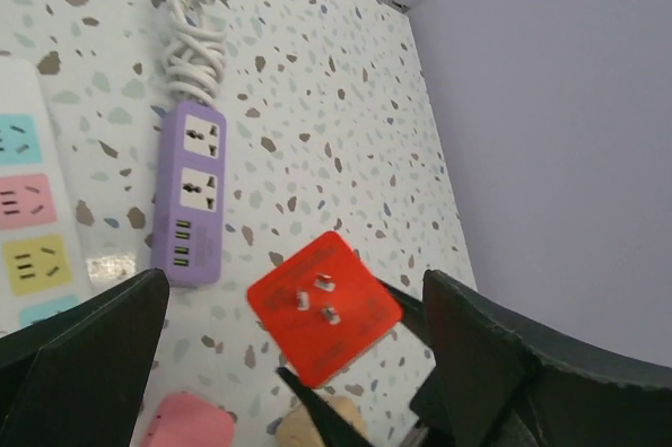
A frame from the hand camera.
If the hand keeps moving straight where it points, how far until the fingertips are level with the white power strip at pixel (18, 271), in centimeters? ~7.0 cm.
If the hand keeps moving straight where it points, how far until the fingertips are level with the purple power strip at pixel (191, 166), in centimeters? ~19.5 cm.
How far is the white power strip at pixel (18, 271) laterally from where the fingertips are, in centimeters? Left 17.6 cm.
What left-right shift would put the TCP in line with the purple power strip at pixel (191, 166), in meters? Left 0.098 m.
